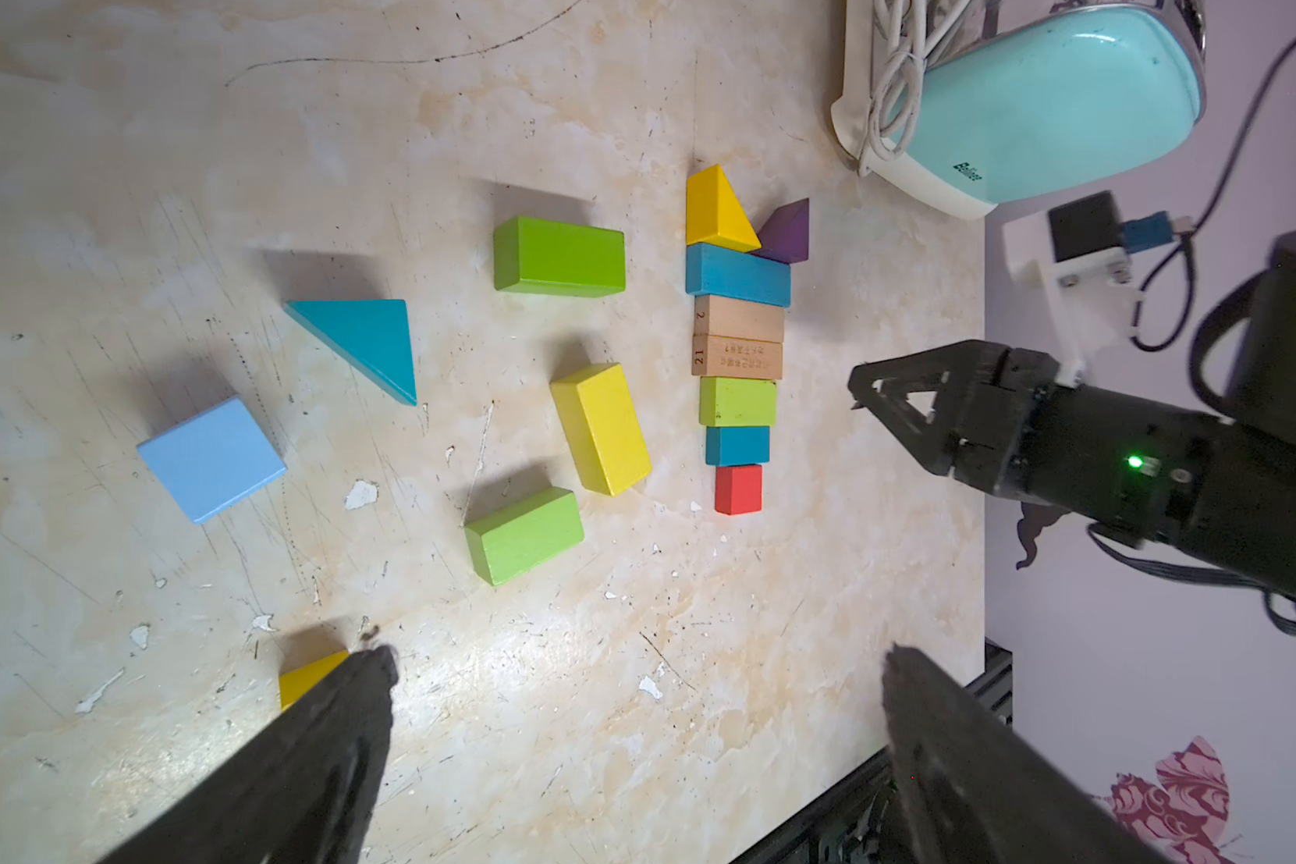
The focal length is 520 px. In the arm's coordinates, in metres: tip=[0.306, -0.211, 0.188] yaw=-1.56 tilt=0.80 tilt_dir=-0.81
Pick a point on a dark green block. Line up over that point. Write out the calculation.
Dark green block: pixel (547, 256)
Spot straight below the gripper: (395, 522)
Gap right in the image ≈ 0.058 m
Gap up in the image ≈ 0.115 m
Image right, in the arm's axes = (cos(yaw), sin(yaw)) = (cos(-1.56), sin(-1.56)) = (0.011, -1.000)
Image up, in the arm's axes = (-sin(yaw), cos(yaw)) = (1.000, 0.011)
Move = gap right × image right + gap up × image up = 0.058 × (0.011, -1.000) + 0.115 × (1.000, 0.011) = (0.116, -0.057) m
Target = tip + move = (0.306, -0.211) + (0.116, -0.057) = (0.422, -0.268) m
Distance to move = √(0.116² + (-0.057)²) = 0.129 m
Lined up already (within 0.02 m)? 0.129 ≥ 0.02, so no
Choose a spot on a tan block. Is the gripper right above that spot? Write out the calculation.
Tan block: pixel (724, 357)
Spot straight below the gripper: (395, 522)
Gap right in the image ≈ 0.196 m
Gap up in the image ≈ 0.079 m
Image right, in the arm's axes = (cos(yaw), sin(yaw)) = (cos(-1.56), sin(-1.56)) = (0.011, -1.000)
Image up, in the arm's axes = (-sin(yaw), cos(yaw)) = (1.000, 0.011)
Move = gap right × image right + gap up × image up = 0.196 × (0.011, -1.000) + 0.079 × (1.000, 0.011) = (0.081, -0.195) m
Target = tip + move = (0.306, -0.211) + (0.081, -0.195) = (0.387, -0.406) m
Distance to move = √(0.081² + (-0.195)²) = 0.211 m
Lined up (within 0.02 m)? 0.211 ≥ 0.02, so no
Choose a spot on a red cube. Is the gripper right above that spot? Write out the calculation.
Red cube: pixel (740, 480)
Spot straight below the gripper: (395, 522)
Gap right in the image ≈ 0.211 m
Gap up in the image ≈ 0.003 m
Image right, in the arm's axes = (cos(yaw), sin(yaw)) = (cos(-1.56), sin(-1.56)) = (0.011, -1.000)
Image up, in the arm's axes = (-sin(yaw), cos(yaw)) = (1.000, 0.011)
Move = gap right × image right + gap up × image up = 0.211 × (0.011, -1.000) + 0.003 × (1.000, 0.011) = (0.005, -0.211) m
Target = tip + move = (0.306, -0.211) + (0.005, -0.211) = (0.311, -0.422) m
Distance to move = √(0.005² + (-0.211)²) = 0.211 m
Lined up (within 0.02 m)? 0.211 ≥ 0.02, so no
